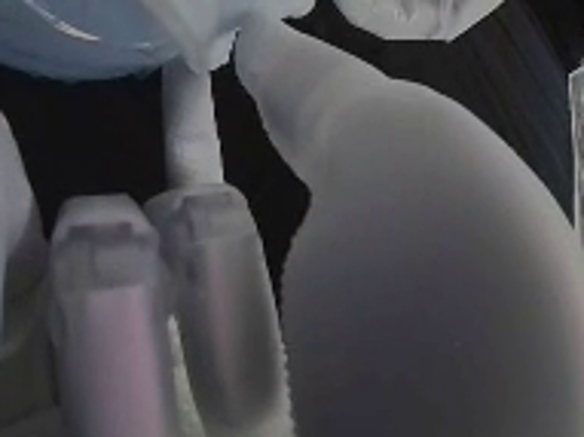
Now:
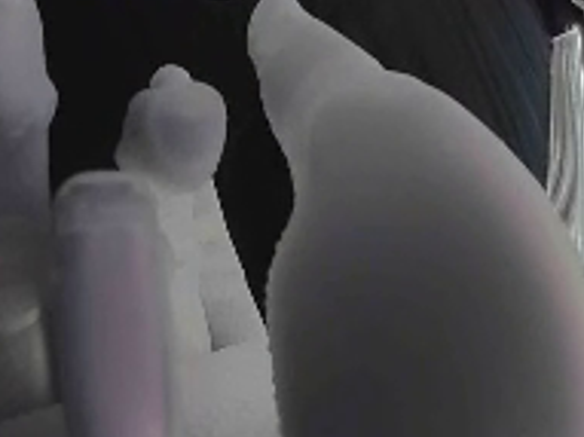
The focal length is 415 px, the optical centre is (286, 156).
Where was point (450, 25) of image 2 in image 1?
[466, 77]
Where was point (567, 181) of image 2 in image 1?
out of view
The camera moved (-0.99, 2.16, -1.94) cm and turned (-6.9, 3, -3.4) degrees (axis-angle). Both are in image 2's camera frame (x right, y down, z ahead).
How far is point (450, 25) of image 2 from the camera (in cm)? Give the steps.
In image 1: (466, 77)
Lens distortion: too large to triangulate
Estimated depth ≈ 142.0 cm
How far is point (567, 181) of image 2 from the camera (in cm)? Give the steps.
In image 1: out of view, so can't triangulate
Estimated depth ≈ 179.3 cm
